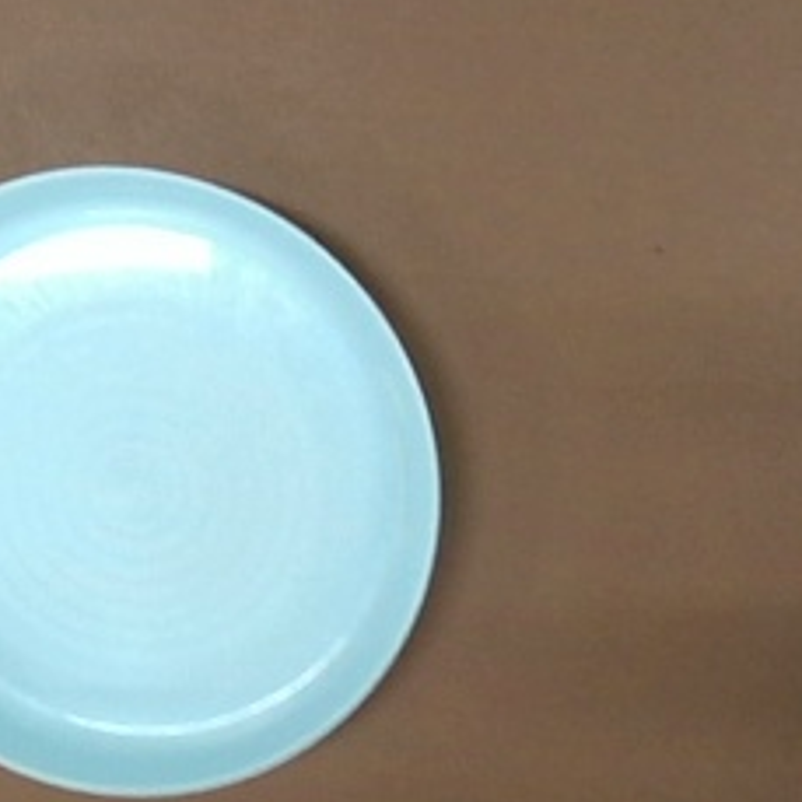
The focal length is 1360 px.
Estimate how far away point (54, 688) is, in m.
0.43
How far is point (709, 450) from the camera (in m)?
0.41
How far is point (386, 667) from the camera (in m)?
0.41
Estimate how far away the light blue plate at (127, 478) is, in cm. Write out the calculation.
True size: about 18.6 cm
Edge pixels: (122, 169), (122, 793)
Apparent size = 793 - 169 = 624 px
Depth = focal length * true size / apparent size = 1360 * 18.6 / 624 = 40.5 cm
